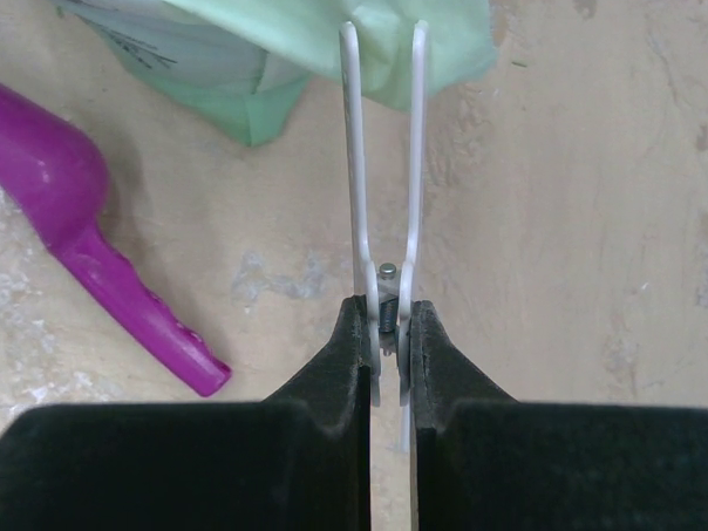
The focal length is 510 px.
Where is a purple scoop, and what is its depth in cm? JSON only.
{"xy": [28, 149], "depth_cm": 21.8}
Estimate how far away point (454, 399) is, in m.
0.078
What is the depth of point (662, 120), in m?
0.411
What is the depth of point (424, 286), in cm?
35.1
